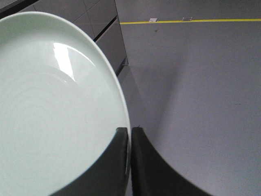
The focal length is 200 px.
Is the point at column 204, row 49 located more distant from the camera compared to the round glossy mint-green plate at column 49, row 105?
Yep.
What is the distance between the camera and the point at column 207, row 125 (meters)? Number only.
1.300
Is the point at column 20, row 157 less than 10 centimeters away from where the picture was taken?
Nope.
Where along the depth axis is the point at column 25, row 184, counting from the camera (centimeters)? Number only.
14.9
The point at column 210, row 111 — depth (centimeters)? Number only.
137.4
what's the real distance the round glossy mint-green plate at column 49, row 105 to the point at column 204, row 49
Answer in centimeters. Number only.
200.6
